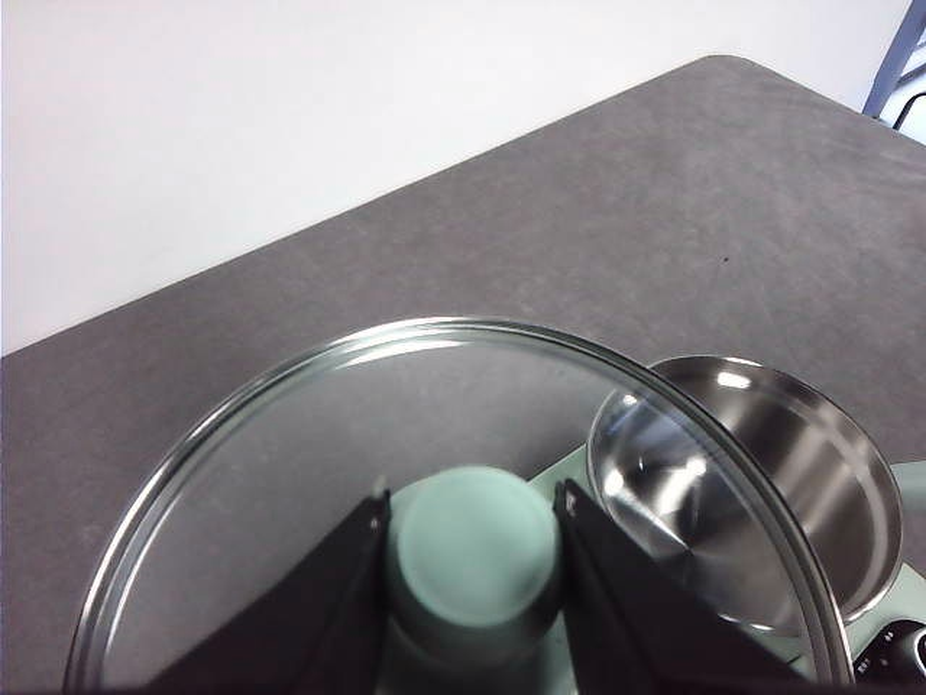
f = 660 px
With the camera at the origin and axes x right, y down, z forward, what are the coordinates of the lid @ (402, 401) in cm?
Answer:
[-1.9, 1.4, 17.1]
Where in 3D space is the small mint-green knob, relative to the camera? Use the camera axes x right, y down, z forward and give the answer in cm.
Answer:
[0.0, 3.0, 10.6]
